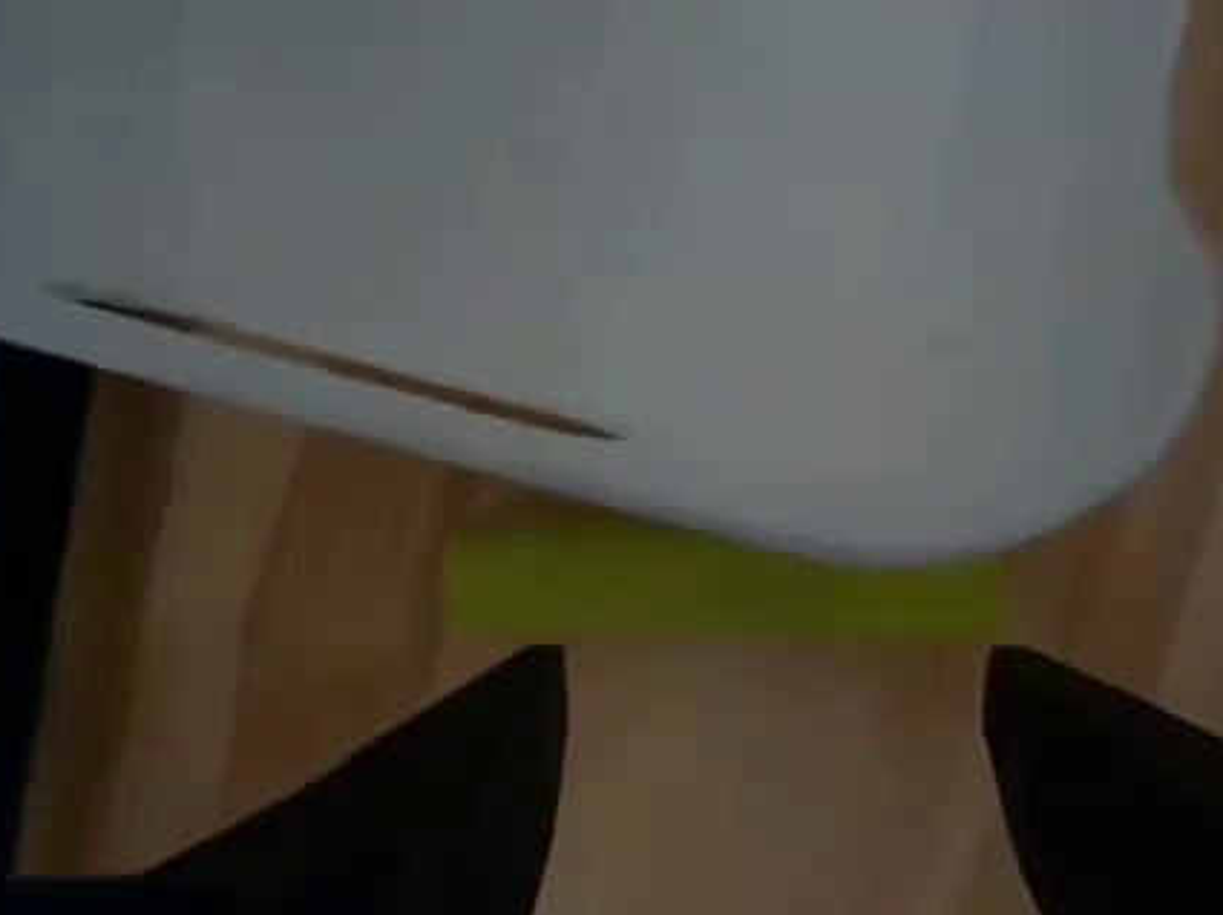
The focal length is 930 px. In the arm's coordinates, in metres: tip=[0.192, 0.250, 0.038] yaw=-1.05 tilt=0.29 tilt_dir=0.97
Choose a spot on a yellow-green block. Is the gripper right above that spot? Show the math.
Yellow-green block: pixel (726, 588)
Spot straight below the gripper: (798, 637)
Gap right in the picture ≈ -0.011 m
Gap up in the picture ≈ 0.007 m
Picture right, in the arm's axes = (cos(yaw), sin(yaw)) = (cos(-1.05), sin(-1.05)) = (0.498, -0.867)
Picture up, in the arm's axes = (-sin(yaw), cos(yaw)) = (0.867, 0.498)
Move = gap right × picture right + gap up × picture up = -0.011 × (0.498, -0.867) + 0.007 × (0.867, 0.498) = (0.001, 0.013) m
Target = tip + move = (0.192, 0.250) + (0.001, 0.013) = (0.193, 0.263) m
Length of the move = √(0.001² + 0.013²) = 0.013 m
Lined up (within 0.02 m)? 0.013 < 0.02, so yes
